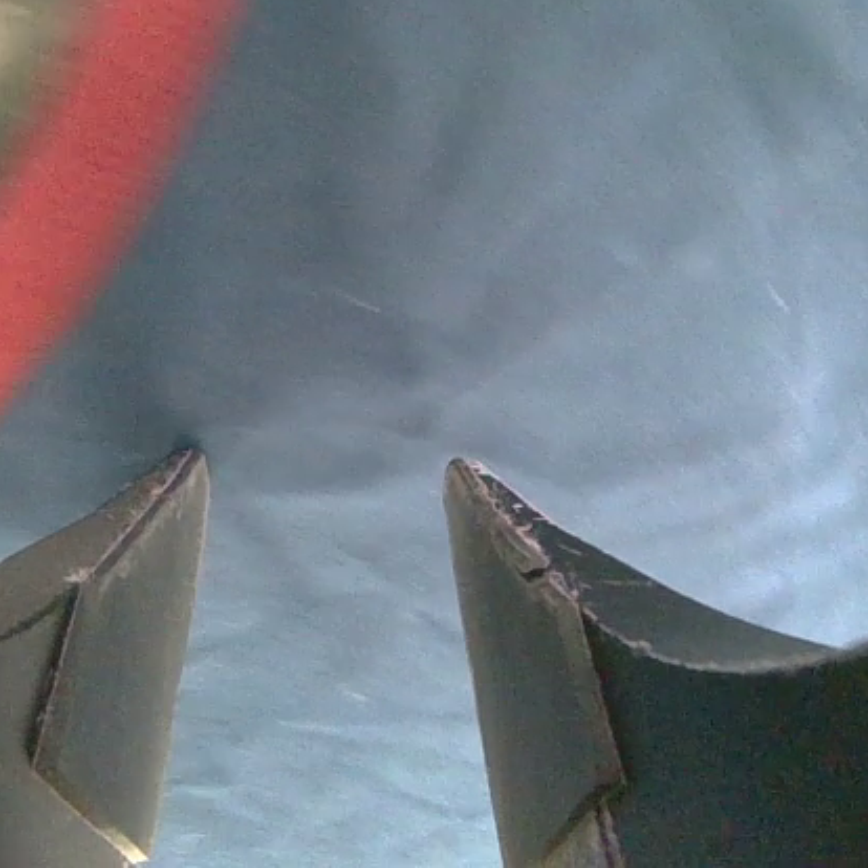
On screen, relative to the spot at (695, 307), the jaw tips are lower.
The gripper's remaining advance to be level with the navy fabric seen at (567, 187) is 43 millimetres.
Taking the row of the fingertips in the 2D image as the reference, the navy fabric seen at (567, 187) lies above it.
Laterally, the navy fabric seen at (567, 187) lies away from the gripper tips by 45 millimetres right.
